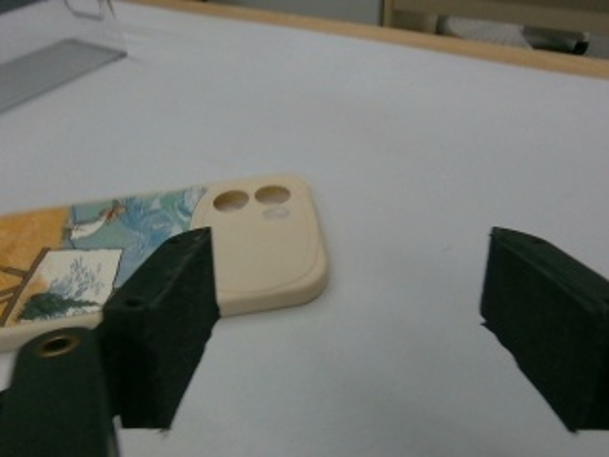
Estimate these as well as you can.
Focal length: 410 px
How far from the camera would you say the spot at (19, 172) is? Answer in inches. 10.3 inches.
If I'm looking through this camera, how far away is the spot at (606, 269)? Answer in inches. 7.1 inches.
the phone case @ (101, 261) or the spot at (474, 387) nearer to camera The spot at (474, 387).
How much distance separates the camera from the spot at (341, 372)? Answer in inches. 6.1 inches.
What distance separates the spot at (21, 208) from the camera? Answer in inches. 9.3 inches.
